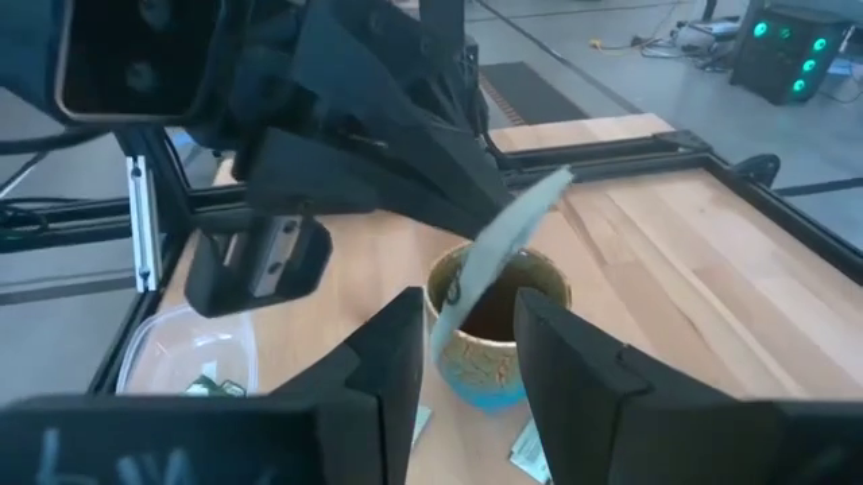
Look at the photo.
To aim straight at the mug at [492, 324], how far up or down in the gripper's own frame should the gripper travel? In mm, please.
down by 126
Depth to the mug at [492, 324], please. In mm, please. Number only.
346
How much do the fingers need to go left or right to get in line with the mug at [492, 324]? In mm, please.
right by 38
